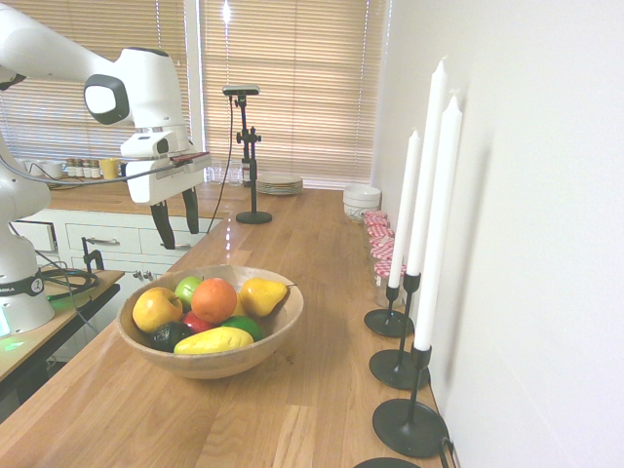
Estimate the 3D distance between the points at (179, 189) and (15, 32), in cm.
40.3
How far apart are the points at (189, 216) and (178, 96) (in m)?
0.238
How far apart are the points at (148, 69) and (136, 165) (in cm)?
15.7
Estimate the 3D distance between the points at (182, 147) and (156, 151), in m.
0.065
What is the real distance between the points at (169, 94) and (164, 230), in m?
0.238
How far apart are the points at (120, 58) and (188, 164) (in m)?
0.208
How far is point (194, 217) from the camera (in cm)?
78.3
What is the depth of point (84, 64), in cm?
77.0
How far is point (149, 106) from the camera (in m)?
0.640
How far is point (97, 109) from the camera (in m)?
0.662
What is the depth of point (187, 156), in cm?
74.2
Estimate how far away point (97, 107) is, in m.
0.659
